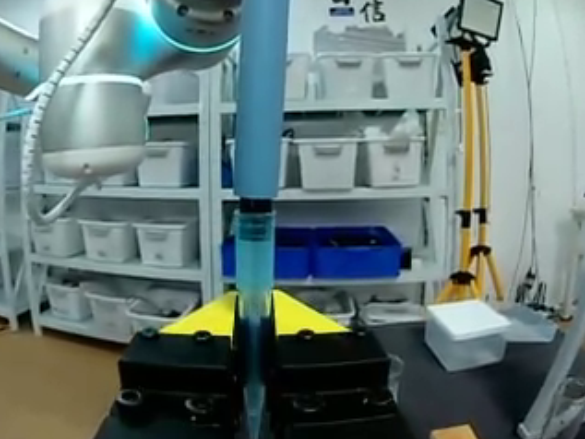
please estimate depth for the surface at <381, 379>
About 0.09 m.

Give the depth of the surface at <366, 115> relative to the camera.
Its depth is about 2.13 m.

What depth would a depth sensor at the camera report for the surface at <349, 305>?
Estimated at 2.03 m.

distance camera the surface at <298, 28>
Estimated at 2.24 m.

